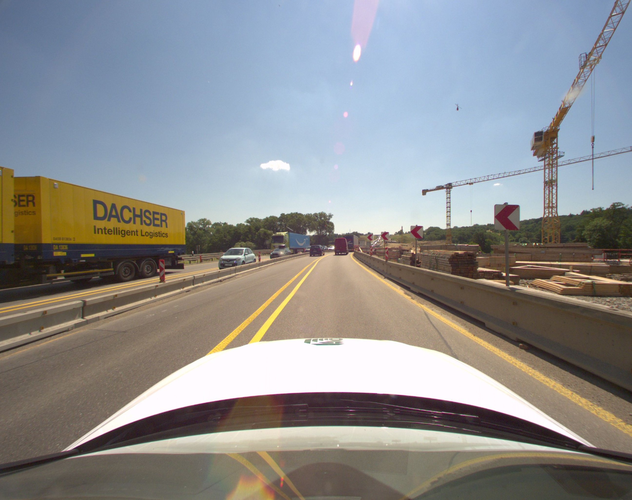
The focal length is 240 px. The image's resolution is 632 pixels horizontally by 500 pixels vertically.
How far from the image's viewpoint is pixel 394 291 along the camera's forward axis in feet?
27.3

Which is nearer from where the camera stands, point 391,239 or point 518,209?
point 518,209

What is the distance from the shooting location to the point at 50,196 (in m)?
8.29

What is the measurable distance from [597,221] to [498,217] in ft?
326

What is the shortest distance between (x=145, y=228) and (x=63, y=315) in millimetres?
9157

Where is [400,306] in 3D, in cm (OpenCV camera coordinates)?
(213, 152, 630)

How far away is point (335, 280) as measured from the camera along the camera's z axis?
35.9 ft

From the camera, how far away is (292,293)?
812cm

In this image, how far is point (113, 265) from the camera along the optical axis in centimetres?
1087

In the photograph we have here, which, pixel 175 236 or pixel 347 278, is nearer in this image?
pixel 347 278

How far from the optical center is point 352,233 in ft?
186

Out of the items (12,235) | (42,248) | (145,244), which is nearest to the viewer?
(12,235)

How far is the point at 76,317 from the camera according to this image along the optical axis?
4.69 meters

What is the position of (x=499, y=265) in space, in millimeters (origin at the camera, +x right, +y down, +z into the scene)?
(14274, 1367, 18803)

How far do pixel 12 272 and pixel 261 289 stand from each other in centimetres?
878

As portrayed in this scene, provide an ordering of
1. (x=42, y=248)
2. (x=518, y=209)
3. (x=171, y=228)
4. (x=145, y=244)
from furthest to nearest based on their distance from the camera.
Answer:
(x=171, y=228), (x=145, y=244), (x=42, y=248), (x=518, y=209)

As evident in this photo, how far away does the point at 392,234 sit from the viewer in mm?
14981

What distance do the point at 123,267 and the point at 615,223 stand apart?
344 feet

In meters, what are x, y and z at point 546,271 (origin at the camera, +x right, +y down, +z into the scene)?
(13.34, 1.34, 13.98)

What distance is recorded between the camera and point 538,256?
17.0 meters

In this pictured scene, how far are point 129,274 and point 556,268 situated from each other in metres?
23.5

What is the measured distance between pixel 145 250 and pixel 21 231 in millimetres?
4976

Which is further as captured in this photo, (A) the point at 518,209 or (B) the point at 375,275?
(B) the point at 375,275
